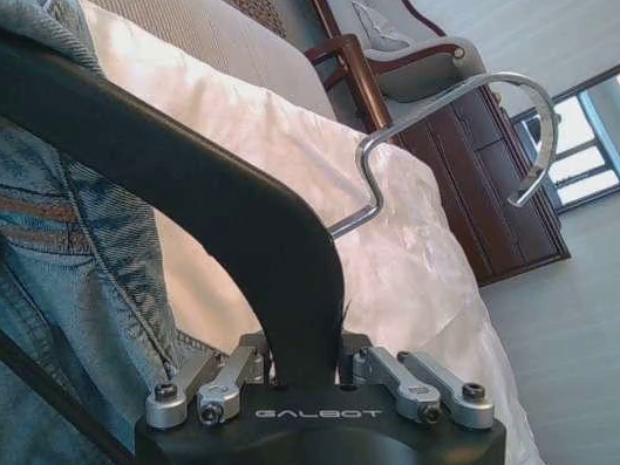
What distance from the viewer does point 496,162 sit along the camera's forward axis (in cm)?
269.4

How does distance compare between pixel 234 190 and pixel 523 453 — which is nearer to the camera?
pixel 234 190

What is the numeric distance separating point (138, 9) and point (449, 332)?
2.753 ft

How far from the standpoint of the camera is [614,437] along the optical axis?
2861mm

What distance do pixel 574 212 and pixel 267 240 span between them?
3218mm

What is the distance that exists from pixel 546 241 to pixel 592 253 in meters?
0.540

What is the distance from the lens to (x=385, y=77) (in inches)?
109.46

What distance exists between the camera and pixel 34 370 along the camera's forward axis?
0.212 metres

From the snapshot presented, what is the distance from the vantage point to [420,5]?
10.758ft

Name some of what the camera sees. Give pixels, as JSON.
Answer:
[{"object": "black clothes hanger", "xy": [144, 154]}]

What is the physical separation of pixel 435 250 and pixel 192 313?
83.3 centimetres

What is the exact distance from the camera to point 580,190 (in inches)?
113.60

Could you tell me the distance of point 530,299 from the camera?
10.001ft

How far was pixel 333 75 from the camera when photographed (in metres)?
2.851

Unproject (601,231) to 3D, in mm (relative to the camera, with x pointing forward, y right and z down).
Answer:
(2867, 1763, -7)

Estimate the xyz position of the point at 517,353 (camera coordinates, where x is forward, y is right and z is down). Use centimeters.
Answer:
(309.1, 136.7, 79.8)

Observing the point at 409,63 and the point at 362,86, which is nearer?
the point at 362,86

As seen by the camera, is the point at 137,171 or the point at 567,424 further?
the point at 567,424
